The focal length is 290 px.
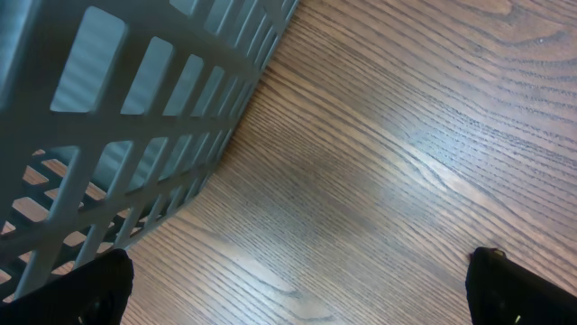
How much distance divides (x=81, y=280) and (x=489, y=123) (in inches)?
10.28

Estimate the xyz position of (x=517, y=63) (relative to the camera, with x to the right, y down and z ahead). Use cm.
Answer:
(16.9, -7.4, 21.4)

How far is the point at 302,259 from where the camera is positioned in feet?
0.864

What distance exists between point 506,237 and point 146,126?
264 millimetres

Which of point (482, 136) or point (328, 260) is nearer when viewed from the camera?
point (482, 136)

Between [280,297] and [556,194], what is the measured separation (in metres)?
0.238

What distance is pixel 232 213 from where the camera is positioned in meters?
0.273

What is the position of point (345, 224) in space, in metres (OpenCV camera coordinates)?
(0.048, 0.052, 0.252)

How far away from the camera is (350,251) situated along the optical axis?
254 millimetres

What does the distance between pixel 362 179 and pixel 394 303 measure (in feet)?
0.367

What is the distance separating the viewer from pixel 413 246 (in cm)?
24.3

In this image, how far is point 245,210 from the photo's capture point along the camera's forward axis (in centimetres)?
27.0

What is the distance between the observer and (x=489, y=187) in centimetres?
22.7

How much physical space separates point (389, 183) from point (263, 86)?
13.4cm

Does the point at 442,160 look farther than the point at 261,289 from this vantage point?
No

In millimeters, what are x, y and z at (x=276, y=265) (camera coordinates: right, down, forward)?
(-12, 94, 269)

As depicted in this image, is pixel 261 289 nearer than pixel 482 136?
No

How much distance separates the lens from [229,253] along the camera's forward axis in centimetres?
27.7

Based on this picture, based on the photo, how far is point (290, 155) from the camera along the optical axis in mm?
256

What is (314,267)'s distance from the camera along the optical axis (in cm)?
26.2
